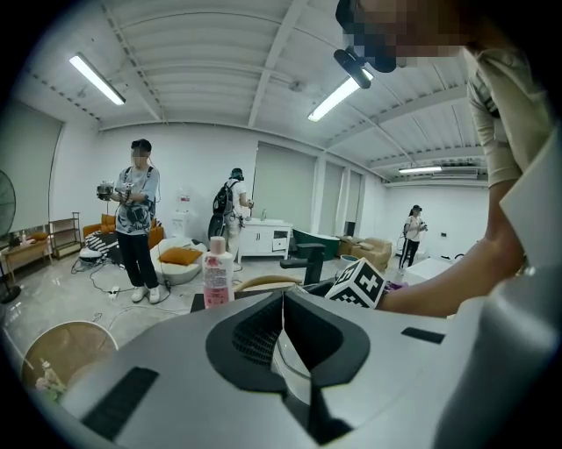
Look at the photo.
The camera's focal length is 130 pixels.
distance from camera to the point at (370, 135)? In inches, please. 83.6
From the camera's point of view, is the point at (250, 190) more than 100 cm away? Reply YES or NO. YES
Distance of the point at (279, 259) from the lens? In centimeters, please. 272.7
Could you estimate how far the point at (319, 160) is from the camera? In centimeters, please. 305.3
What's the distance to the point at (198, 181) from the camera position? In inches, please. 89.3
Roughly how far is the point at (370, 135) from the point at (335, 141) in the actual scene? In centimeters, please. 77.9
